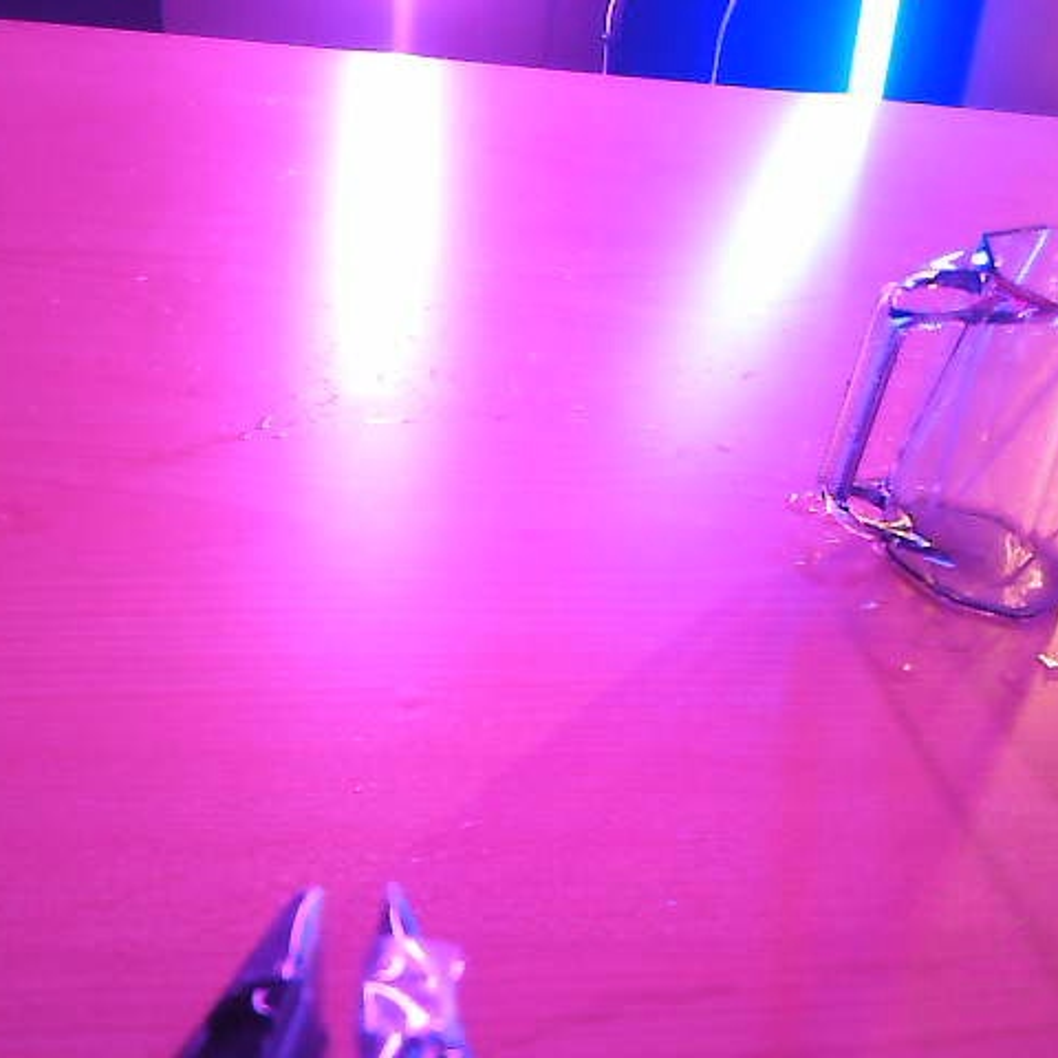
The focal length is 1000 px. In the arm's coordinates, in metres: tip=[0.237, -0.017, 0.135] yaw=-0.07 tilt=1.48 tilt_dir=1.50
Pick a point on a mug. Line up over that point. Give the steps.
Mug: pixel (999, 430)
Going straight down, the gripper lands: below the image
Offset right in the image: about 0.171 m
Offset up in the image: about 0.205 m
Image right, in the arm's axes = (cos(yaw), sin(yaw)) = (cos(-0.07), sin(-0.07)) = (0.998, -0.070)
Image up, in the arm's axes = (-sin(yaw), cos(yaw)) = (0.070, 0.998)
Move = offset right * image right + offset up * image up = 0.171 * (0.998, -0.070) + 0.205 * (0.070, 0.998) = (0.185, 0.193) m
New position = tip + move = (0.237, -0.017) + (0.185, 0.193) = (0.422, 0.176) m
Distance to move = sqrt(0.185^2 + 0.193^2) = 0.267 m
Lined up before moving (within 0.02 m)? 0.267 >= 0.02, so no
